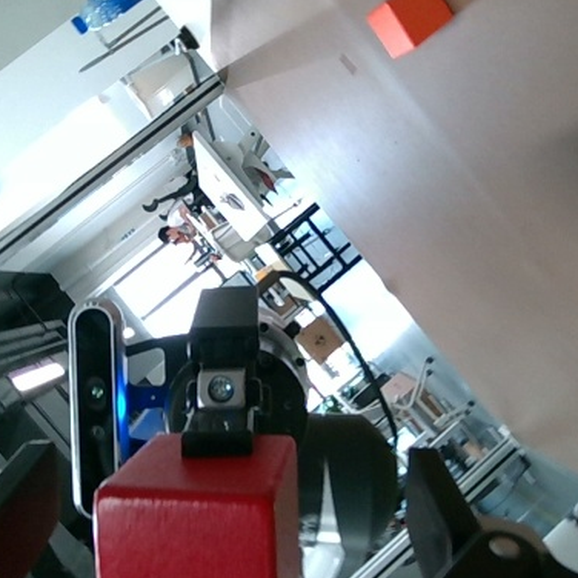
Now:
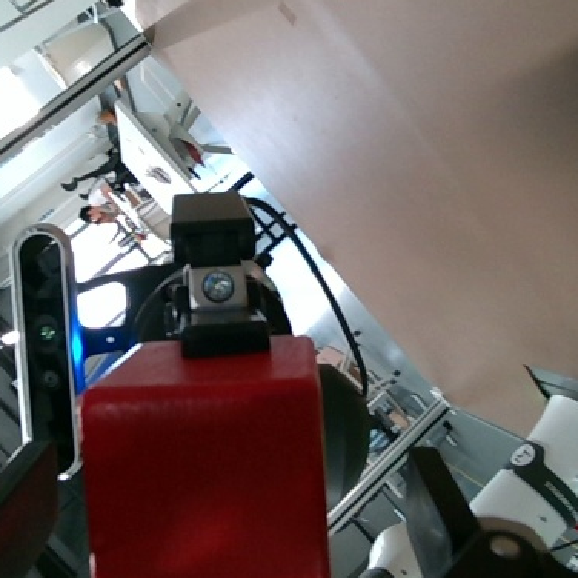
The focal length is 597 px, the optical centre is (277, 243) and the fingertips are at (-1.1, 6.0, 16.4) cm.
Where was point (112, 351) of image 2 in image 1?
[153, 407]
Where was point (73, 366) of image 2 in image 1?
[117, 423]
